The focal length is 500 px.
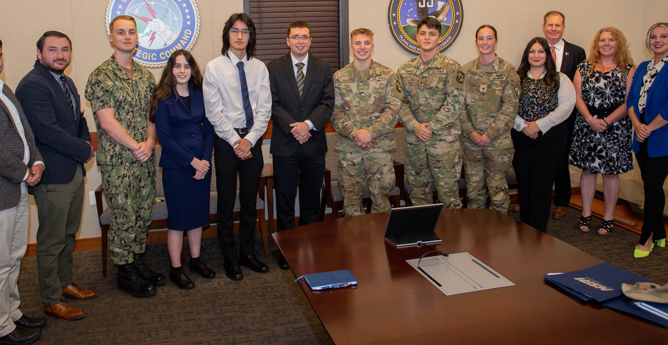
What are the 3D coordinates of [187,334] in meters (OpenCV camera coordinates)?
(-0.85, 0.93, 2.86)

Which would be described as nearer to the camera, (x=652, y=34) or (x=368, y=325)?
(x=368, y=325)

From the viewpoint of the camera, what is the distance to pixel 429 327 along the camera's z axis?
1.55 meters

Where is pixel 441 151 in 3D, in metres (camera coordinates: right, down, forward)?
(0.82, -0.16, 3.84)

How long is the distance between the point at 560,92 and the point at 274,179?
231cm

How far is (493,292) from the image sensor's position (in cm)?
177

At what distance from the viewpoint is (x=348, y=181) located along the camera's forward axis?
3.82m

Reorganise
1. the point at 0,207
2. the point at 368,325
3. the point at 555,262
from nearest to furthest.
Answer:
the point at 368,325
the point at 555,262
the point at 0,207

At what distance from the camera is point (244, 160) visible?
3489mm

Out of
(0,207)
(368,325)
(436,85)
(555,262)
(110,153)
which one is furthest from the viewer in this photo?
(436,85)

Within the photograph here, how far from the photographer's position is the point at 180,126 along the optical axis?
3.25 meters

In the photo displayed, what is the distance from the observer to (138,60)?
4.19 m

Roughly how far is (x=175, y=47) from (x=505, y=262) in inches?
132

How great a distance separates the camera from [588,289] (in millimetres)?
1729

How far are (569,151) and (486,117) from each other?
4.64 ft

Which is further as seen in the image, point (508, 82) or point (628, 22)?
point (628, 22)

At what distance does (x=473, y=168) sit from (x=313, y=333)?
195 cm

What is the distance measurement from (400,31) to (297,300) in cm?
275

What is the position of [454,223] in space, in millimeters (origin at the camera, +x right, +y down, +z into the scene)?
(594, 252, 2508)

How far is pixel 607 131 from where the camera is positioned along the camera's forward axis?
4.28 metres

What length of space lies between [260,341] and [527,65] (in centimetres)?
293

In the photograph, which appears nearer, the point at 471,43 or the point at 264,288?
the point at 264,288

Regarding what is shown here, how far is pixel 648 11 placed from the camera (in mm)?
5337
